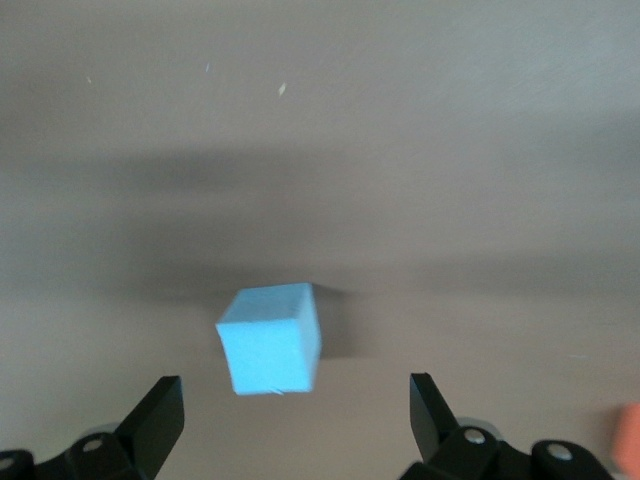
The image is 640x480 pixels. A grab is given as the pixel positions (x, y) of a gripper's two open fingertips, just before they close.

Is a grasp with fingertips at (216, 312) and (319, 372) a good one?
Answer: Yes

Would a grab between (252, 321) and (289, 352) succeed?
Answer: No

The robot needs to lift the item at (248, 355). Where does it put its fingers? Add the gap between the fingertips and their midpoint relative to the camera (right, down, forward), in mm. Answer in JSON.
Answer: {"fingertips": [[224, 298], [316, 374]], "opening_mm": 90, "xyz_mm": [-38, 71, 288]}

